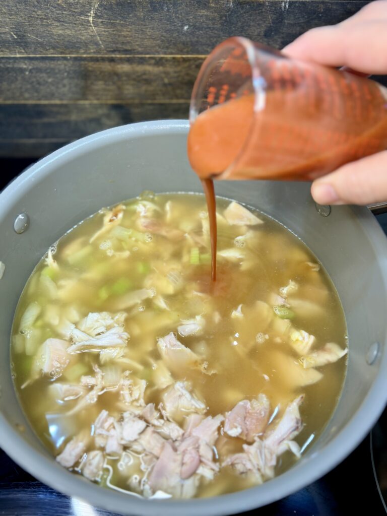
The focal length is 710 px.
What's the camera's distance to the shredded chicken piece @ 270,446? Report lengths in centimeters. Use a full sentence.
The camera sees the shredded chicken piece @ 270,446 at a depth of 45.5 centimeters.
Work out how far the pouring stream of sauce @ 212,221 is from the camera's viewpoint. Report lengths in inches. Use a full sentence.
The pouring stream of sauce @ 212,221 appears at a camera distance of 19.1 inches.
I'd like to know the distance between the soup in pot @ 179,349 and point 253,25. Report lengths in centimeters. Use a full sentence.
In the real scene, the soup in pot @ 179,349 and point 253,25 are separated by 25.6 centimeters, point to point.
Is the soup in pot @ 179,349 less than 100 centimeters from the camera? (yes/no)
yes
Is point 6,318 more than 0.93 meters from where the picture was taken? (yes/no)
no
